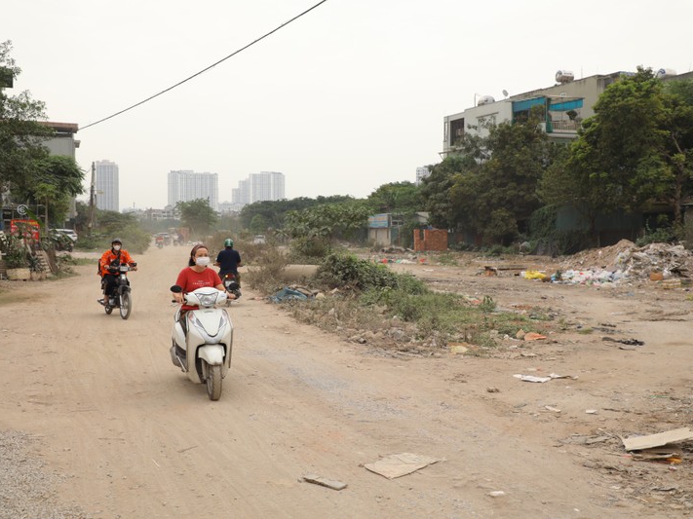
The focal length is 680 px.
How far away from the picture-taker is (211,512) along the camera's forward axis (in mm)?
4142

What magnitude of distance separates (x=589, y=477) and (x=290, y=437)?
236cm

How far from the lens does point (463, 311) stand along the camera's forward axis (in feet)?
47.5

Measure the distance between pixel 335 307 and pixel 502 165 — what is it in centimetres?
3092

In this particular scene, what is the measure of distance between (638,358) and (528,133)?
3426 centimetres

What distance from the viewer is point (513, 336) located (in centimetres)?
1156

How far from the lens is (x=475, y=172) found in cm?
4595

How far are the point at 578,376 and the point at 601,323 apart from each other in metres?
5.48

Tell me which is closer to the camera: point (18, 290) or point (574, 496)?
point (574, 496)

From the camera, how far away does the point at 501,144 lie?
1674 inches

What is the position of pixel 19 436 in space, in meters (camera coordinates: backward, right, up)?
(-5.59, -2.73, -1.48)

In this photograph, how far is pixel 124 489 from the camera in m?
4.48

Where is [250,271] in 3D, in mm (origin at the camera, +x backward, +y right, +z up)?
(-20606, -2921, -357)

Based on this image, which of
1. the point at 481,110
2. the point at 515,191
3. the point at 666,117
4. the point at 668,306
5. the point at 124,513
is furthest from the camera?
the point at 481,110

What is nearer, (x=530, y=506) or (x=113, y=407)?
(x=530, y=506)

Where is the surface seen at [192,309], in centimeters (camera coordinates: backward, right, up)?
(-729, -167, -54)

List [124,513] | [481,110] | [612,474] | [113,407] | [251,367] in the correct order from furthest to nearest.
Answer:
[481,110]
[251,367]
[113,407]
[612,474]
[124,513]

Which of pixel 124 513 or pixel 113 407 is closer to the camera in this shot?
pixel 124 513

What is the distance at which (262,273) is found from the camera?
64.1ft

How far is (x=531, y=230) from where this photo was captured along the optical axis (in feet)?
138

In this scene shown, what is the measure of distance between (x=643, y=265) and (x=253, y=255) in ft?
55.3

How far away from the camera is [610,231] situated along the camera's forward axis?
36.5m

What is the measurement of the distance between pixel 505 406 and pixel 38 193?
91.3 ft
